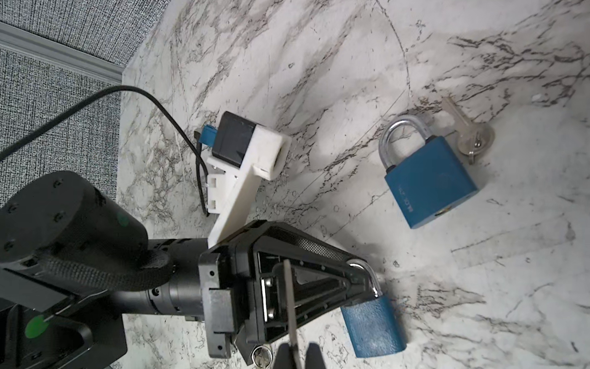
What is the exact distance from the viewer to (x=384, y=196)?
8.22 inches

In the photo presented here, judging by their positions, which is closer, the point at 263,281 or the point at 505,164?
the point at 505,164

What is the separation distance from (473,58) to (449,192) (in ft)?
0.268

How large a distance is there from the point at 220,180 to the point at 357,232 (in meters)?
0.111

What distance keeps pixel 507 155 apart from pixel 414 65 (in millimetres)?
87

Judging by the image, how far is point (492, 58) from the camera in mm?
169

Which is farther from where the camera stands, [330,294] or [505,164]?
[330,294]

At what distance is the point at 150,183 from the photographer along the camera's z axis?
572mm

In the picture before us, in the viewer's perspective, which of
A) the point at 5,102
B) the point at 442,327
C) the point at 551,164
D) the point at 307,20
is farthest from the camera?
the point at 5,102

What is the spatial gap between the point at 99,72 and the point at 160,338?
0.716 meters

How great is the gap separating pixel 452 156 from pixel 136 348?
631mm

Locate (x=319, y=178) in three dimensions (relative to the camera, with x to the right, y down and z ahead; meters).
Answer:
(0.023, -0.005, 0.256)

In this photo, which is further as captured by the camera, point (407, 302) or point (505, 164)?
point (407, 302)

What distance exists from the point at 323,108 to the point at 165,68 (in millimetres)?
437

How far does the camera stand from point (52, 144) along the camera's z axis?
0.737 meters

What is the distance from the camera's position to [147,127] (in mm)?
612

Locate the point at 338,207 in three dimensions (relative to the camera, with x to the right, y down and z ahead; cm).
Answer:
(3.7, 1.9, 23.8)

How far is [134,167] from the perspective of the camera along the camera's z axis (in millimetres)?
652

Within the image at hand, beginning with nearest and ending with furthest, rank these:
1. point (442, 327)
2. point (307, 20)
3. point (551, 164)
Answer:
point (551, 164) < point (442, 327) < point (307, 20)

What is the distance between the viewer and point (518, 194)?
0.497 ft

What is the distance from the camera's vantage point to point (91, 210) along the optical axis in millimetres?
163

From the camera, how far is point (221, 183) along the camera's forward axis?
0.668ft

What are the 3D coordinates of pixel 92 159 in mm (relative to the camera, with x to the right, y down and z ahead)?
(-549, -62, 789)
